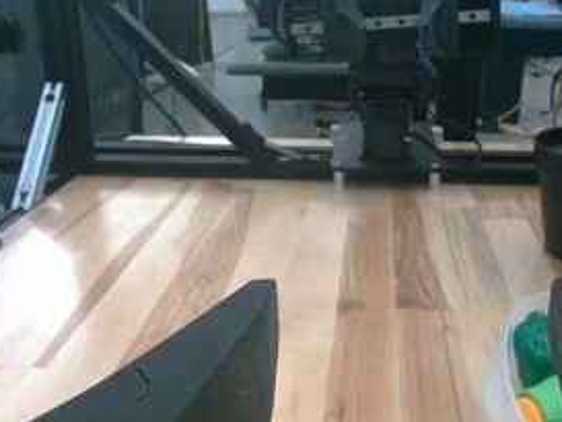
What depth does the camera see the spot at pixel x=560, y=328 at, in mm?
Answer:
98 millimeters
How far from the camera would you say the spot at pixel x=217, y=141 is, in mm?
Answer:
859 millimeters
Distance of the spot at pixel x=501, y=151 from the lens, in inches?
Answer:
31.4 inches
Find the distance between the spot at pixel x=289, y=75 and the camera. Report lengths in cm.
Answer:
112.6 centimeters
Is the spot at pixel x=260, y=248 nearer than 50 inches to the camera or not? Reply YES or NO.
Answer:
YES
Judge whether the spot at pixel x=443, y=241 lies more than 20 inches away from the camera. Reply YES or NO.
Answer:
YES
